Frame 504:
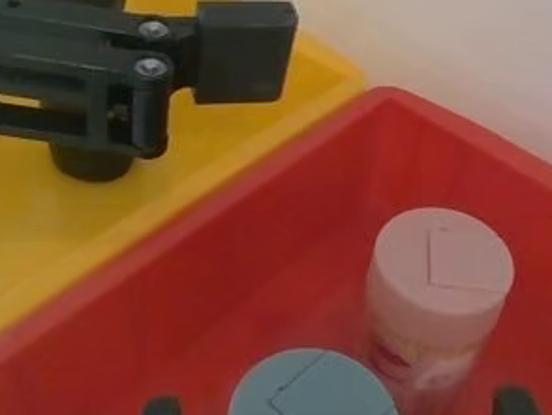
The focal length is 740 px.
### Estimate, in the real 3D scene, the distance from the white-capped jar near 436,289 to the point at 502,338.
10.1 cm

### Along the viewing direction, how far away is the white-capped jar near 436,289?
24.7 cm

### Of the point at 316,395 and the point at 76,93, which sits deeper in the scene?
the point at 316,395

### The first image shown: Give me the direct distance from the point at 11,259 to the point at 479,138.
22.3 cm

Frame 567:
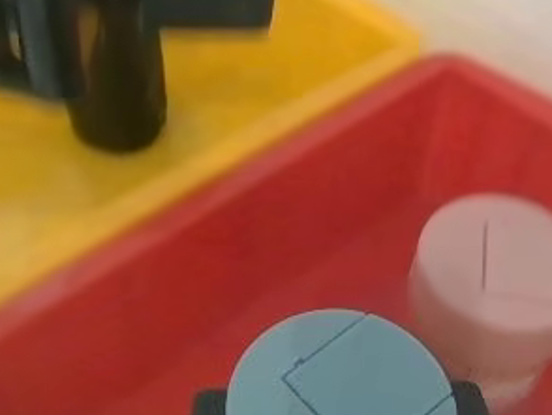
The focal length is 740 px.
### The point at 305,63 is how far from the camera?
35.2 cm

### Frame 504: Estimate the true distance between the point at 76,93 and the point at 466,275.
16.1 cm

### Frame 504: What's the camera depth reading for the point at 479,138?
32.9 cm

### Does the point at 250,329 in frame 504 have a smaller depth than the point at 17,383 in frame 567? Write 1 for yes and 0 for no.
0

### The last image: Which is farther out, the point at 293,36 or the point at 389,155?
the point at 293,36

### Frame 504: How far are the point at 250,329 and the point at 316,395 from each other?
12.0 cm

